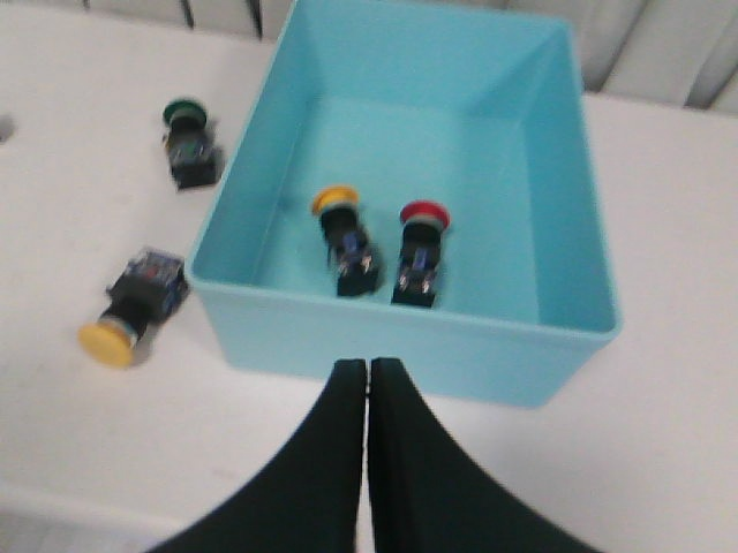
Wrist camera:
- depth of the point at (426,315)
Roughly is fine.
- Roughly 30 cm
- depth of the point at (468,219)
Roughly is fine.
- Roughly 48 cm
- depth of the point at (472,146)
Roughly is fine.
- Roughly 54 cm
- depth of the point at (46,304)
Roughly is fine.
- Roughly 41 cm
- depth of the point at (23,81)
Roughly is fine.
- Roughly 56 cm
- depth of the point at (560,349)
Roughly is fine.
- Roughly 31 cm
